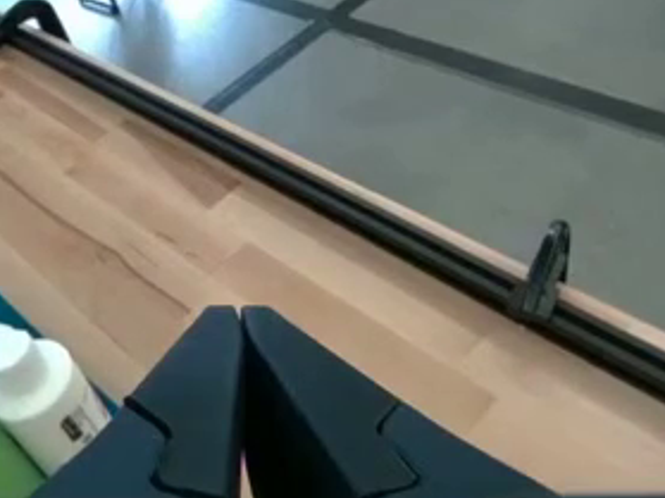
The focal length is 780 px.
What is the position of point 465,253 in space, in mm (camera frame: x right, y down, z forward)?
(88, 2, 560)

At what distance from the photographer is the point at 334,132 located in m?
1.987

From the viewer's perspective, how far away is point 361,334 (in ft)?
1.775

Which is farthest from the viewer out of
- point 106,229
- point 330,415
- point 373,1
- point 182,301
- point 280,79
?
point 373,1

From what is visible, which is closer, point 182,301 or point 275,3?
point 182,301

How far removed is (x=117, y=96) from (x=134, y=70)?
167.3 centimetres

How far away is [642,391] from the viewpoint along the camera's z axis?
0.489 meters

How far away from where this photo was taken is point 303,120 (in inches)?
80.24

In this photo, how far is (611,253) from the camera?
163.2cm

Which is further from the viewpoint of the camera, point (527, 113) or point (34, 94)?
point (527, 113)

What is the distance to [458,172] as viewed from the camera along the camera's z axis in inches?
72.25

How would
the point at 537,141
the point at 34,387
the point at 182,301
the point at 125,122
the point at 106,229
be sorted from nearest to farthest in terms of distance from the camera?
the point at 34,387, the point at 182,301, the point at 106,229, the point at 125,122, the point at 537,141

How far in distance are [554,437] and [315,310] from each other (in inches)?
6.74

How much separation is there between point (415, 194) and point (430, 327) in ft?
4.225

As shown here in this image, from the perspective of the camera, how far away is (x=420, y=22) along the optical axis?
88.60 inches

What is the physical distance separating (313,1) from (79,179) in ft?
6.161

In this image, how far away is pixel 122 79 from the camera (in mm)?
778

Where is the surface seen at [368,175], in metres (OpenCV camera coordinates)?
(0.076, -0.175, 1.870)

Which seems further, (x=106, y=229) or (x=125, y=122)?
(x=125, y=122)

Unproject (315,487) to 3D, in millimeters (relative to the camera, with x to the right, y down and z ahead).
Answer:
(-2, 22, 74)

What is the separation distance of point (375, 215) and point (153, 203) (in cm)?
19.5

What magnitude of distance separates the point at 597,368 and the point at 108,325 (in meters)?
0.331

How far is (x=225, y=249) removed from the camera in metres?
0.611
